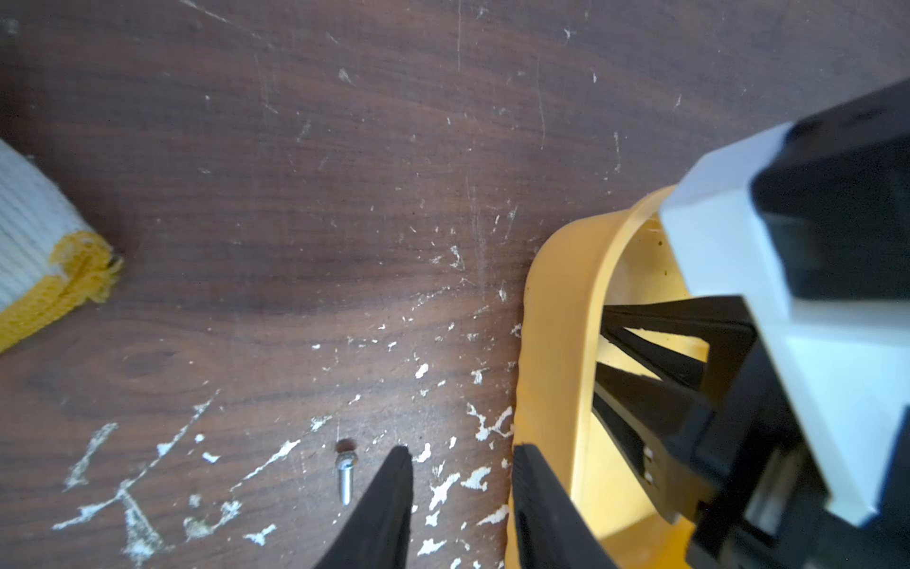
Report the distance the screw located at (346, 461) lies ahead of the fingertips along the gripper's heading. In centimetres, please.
3.4 centimetres
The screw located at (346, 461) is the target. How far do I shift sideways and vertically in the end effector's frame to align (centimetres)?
left 5.2 centimetres and down 4.8 centimetres
